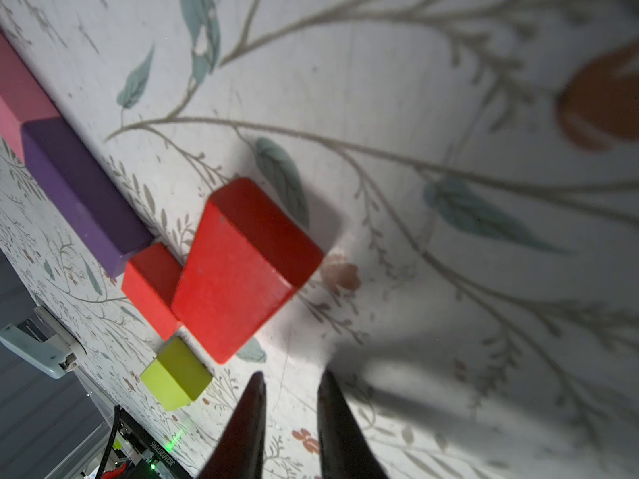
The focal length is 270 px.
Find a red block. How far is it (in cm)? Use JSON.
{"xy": [254, 258], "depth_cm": 6.2}
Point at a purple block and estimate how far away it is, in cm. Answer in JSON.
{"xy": [69, 174], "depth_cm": 10.6}
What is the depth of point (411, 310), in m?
0.064
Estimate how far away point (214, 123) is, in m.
0.071
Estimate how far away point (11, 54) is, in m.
0.108
